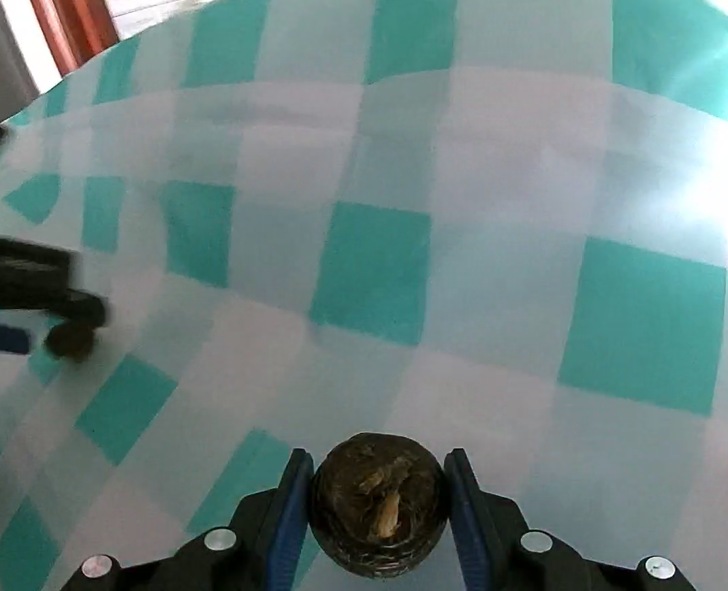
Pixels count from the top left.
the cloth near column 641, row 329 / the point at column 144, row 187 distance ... 265 mm
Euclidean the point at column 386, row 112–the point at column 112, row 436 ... 212 mm
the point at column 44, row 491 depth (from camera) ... 170 mm
